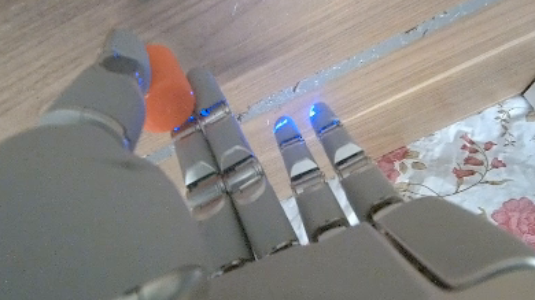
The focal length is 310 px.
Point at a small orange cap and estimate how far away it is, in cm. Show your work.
Location: (169, 100)
Edge pixels: (169, 50), (169, 130)
Apparent size = 130 − 50 = 80 px
True size ≈ 3.4 cm
Depth = focal length × true size ÷ apparent size = 310 × 3.4 ÷ 80 = 13.2 cm
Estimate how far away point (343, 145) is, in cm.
14.2
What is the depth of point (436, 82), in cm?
36.5
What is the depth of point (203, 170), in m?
0.128
